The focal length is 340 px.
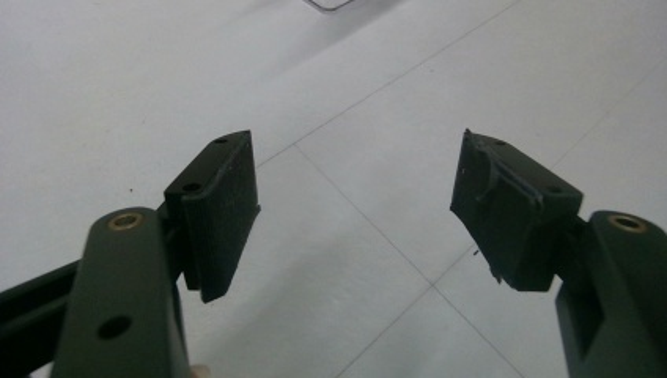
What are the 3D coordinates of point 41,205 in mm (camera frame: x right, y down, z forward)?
(-130, 8, 151)

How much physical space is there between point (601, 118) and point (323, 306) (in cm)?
16.8

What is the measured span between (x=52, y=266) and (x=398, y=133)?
0.162 metres

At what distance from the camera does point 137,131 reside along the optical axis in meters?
0.174

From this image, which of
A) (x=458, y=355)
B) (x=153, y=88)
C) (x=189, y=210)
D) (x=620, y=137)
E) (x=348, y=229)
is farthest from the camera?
(x=153, y=88)

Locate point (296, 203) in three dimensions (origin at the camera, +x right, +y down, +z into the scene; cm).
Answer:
(-1.6, 0.7, 15.2)

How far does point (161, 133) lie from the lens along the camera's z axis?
174 mm

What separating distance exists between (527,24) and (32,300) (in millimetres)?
265

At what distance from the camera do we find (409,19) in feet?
0.720

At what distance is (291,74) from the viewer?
19.7 cm

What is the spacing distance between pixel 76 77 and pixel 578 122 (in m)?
0.277

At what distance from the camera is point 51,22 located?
0.741 feet

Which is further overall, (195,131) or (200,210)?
(195,131)

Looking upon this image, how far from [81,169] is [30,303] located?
0.403 ft

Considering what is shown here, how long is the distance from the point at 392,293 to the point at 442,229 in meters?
0.035

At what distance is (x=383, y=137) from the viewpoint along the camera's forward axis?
0.559 ft

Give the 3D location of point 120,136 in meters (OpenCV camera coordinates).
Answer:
(-0.108, -0.027, 0.173)

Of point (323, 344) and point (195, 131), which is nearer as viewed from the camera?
point (323, 344)

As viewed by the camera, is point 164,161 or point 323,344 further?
point 164,161

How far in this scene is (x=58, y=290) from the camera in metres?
0.063

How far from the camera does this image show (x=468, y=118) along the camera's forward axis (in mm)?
174

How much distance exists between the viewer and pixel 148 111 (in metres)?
0.182

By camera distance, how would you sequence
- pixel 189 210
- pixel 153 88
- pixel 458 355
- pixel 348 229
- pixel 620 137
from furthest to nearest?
pixel 153 88 > pixel 620 137 > pixel 348 229 > pixel 458 355 > pixel 189 210
